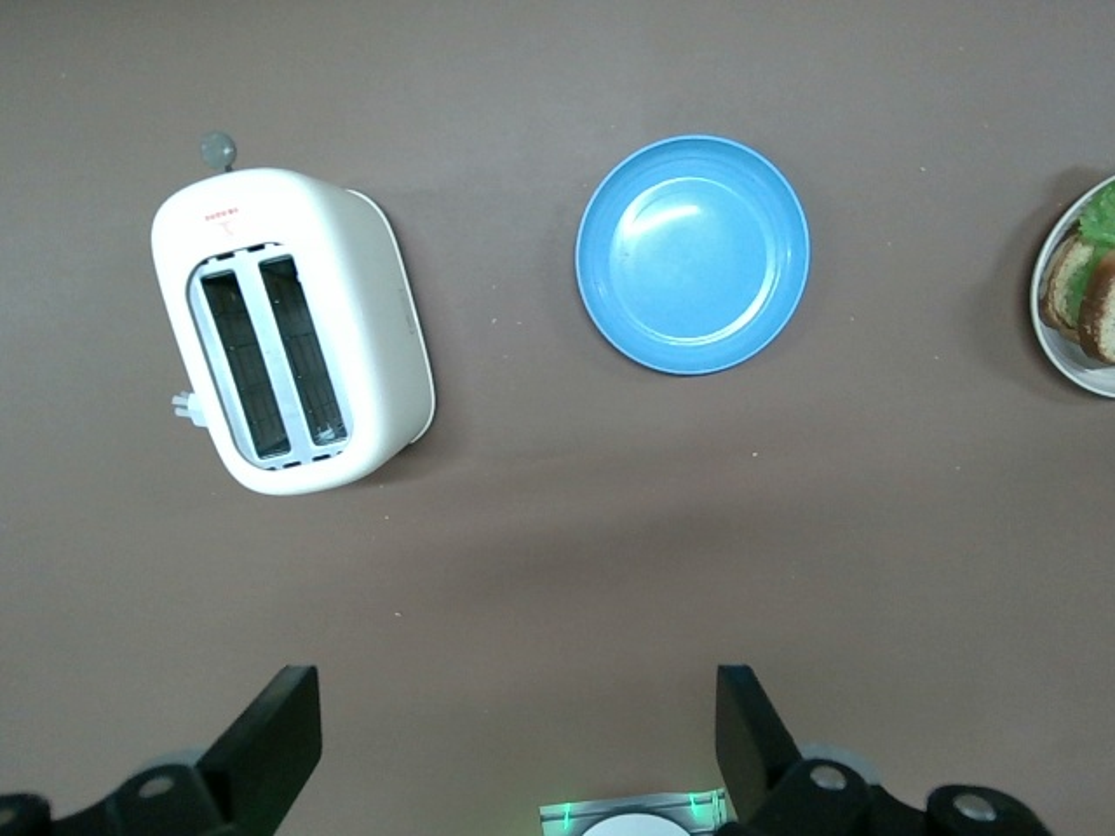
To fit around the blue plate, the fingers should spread 197 millimetres.
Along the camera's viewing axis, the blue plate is 585 millimetres out.
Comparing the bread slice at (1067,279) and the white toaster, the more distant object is the bread slice.
